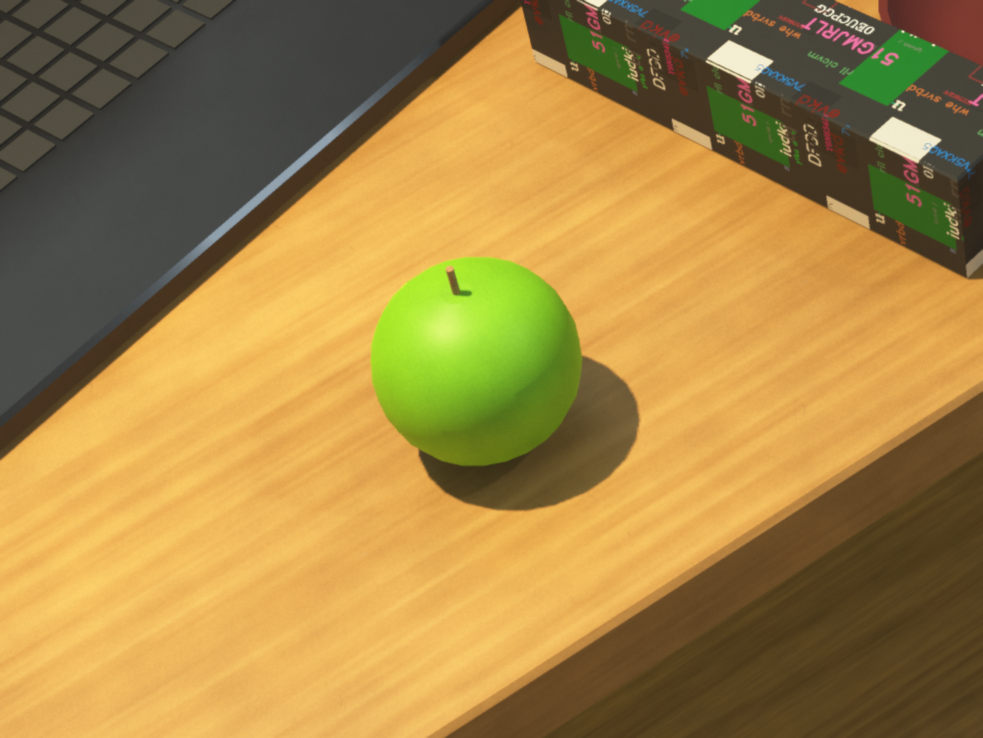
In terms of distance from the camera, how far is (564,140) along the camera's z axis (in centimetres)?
95.2

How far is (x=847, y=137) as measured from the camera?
0.87 meters

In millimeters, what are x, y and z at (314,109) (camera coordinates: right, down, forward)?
(-62, -92, 971)

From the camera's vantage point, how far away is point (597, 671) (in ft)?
2.66

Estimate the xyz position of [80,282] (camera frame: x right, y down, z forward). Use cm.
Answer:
(-13.9, -2.9, 93.2)

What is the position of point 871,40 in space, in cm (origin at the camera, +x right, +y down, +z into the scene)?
(12.3, -10.6, 89.0)

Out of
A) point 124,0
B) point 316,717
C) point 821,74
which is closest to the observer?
point 316,717

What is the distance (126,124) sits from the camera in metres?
0.99

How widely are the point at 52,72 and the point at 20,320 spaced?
128 mm

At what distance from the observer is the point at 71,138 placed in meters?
0.99

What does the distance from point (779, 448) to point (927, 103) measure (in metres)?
0.12

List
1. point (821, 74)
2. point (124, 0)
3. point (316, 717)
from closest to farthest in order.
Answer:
point (316, 717) → point (821, 74) → point (124, 0)

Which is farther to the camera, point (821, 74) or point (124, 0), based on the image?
point (124, 0)

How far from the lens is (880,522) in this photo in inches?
71.73

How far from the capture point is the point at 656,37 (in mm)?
913

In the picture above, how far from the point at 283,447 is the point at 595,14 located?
0.607 ft

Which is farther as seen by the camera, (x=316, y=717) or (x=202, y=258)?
(x=202, y=258)

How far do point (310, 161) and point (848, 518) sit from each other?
240 millimetres

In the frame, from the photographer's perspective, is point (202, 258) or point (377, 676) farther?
point (202, 258)

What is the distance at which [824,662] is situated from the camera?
1.75 metres

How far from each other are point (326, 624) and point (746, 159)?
22.1 cm

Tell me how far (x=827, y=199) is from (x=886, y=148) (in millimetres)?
47

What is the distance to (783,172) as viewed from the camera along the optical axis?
908mm
